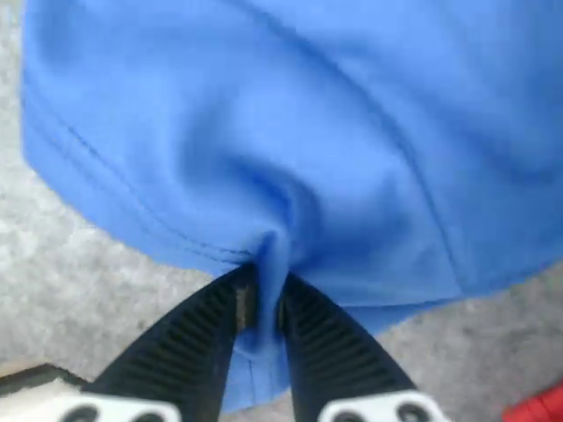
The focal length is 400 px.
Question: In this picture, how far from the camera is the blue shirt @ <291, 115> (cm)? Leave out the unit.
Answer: 11.1

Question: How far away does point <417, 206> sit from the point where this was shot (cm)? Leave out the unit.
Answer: 12.0

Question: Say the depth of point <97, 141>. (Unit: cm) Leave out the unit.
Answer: 11.2

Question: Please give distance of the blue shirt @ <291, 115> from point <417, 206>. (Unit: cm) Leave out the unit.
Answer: 4.6

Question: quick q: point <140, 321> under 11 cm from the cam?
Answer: no

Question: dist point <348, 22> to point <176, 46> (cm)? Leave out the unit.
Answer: 4.4

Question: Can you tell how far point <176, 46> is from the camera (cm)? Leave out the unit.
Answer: 10.4

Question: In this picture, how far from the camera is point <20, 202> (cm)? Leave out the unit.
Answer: 12.6

